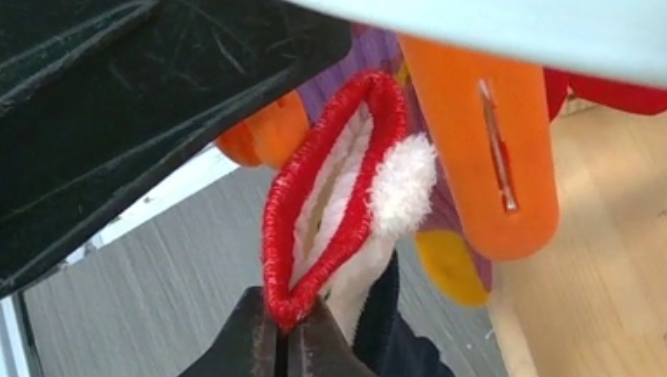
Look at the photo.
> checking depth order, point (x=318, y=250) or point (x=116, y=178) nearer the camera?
point (x=116, y=178)
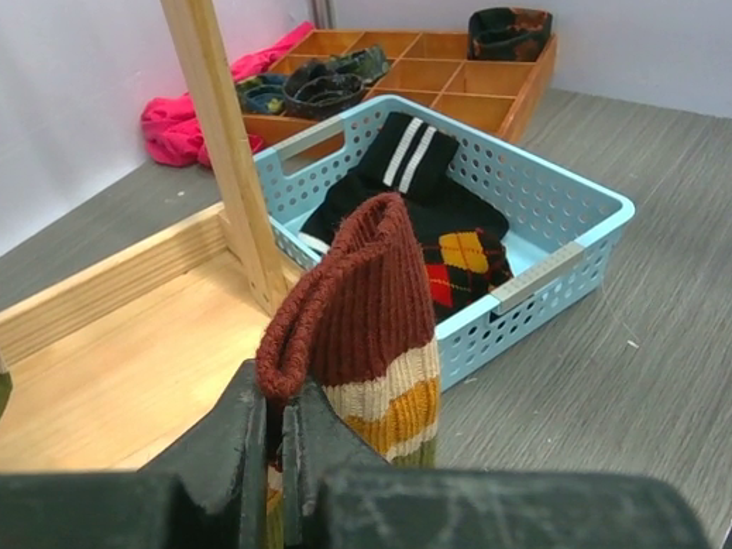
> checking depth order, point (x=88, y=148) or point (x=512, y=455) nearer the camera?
point (x=512, y=455)
